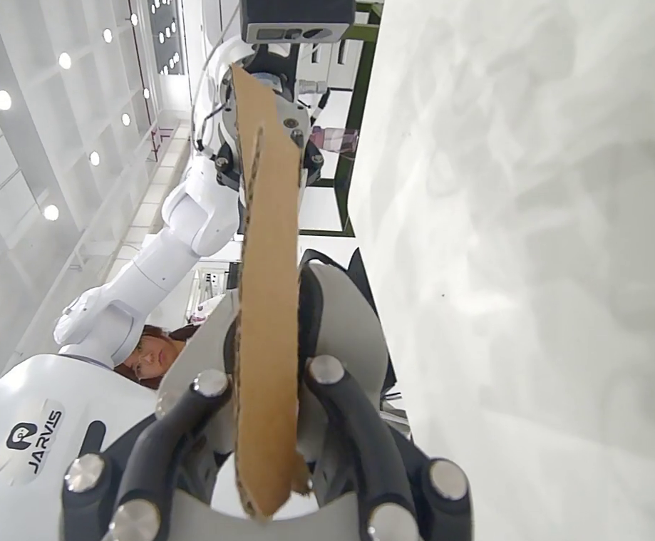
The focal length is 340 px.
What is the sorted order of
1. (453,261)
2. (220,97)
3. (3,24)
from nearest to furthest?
(220,97) < (453,261) < (3,24)

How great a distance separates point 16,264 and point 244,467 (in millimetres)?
5640

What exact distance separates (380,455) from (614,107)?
225 mm

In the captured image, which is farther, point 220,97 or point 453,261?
point 453,261

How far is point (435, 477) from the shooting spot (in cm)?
6.8

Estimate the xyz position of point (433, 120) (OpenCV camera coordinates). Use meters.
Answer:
(0.113, -0.164, 0.387)

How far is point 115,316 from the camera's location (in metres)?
0.550

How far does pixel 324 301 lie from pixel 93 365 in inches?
19.90

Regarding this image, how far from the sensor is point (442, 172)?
14.59 inches

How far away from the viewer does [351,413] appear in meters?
0.076

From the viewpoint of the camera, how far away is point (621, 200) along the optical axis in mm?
189

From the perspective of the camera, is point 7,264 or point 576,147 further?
point 7,264

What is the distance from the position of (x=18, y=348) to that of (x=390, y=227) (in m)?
5.550

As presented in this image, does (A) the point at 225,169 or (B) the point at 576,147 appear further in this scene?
(A) the point at 225,169

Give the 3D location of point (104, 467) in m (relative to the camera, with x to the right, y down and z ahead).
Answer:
(-0.046, 0.041, 0.061)

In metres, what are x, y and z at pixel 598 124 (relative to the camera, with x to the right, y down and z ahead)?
(0.150, -0.082, 0.201)

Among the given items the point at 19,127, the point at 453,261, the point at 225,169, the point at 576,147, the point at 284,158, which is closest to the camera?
the point at 284,158

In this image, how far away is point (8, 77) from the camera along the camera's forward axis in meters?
3.673

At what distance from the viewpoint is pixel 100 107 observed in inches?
213.46

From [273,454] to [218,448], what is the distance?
0.014m

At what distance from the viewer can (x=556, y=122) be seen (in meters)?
0.230

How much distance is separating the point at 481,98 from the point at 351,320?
28.3 cm

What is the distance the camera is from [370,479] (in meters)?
0.064
